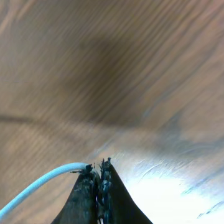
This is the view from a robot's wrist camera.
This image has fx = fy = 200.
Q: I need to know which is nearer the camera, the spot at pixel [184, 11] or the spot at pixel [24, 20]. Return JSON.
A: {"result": "spot at pixel [184, 11]"}
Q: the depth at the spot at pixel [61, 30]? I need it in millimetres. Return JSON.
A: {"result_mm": 194}
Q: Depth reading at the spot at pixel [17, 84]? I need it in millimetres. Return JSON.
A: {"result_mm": 202}
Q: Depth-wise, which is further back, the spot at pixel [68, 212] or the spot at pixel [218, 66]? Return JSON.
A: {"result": "spot at pixel [218, 66]"}
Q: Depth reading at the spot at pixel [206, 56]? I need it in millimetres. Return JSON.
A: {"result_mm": 170}
